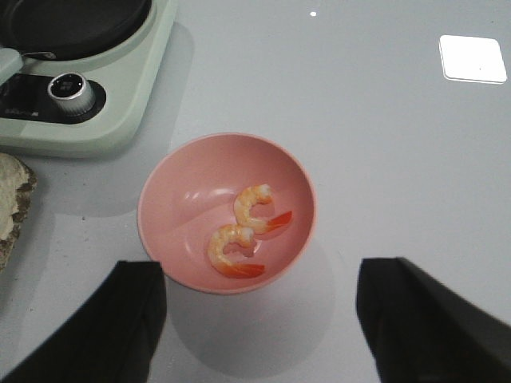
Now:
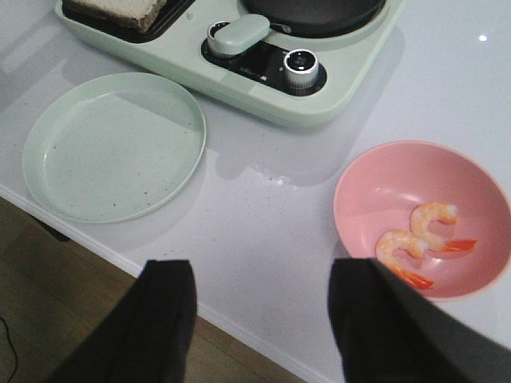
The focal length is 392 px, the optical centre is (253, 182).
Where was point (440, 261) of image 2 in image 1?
[268, 241]
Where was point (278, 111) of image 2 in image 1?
[61, 145]
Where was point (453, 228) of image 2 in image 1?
[272, 206]
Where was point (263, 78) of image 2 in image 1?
[35, 114]
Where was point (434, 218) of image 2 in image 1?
[253, 202]
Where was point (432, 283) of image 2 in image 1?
[263, 266]
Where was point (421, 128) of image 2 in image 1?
[226, 118]
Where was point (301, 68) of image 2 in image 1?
[69, 93]
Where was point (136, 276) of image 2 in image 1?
out of view
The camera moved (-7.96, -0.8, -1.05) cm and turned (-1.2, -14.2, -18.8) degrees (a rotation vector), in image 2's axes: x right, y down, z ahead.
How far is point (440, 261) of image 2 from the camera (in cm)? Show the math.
Match in image 1: (268, 241)
Lens distortion: small
Corrected for the turn = (268, 241) rotated by (1.2, 14.2, 18.8) degrees = (347, 253)
Parallax in x = 347 − 440 = -93 px
Pixels from centre = 347 − 253 = 94 px
Depth = (focal length × move right − pixels from centre × move ahead) / parallax = (392 × (-7.96) − 94 × (-1.05)) / (-93) = (-3120.32 − (-98.7)) / (-93) = -3021.62 / (-93) = 32.5 cm
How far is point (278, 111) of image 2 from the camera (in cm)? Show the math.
Match in image 1: (61, 145)
Lens distortion: small
Corrected for the turn = (61, 145) rotated by (1.2, 14.2, 18.8) degrees = (190, 100)
Parallax in x = 190 − 278 = -88 px
Pixels from centre = 190 − 253 = -63 px
Depth = (focal length × move right − pixels from centre × move ahead) / parallax = (392 × (-7.96) − (-63) × (-1.05)) / (-88) = (-3120.32 − 66.15) / (-88) = -3186.47 / (-88) = 36.2 cm
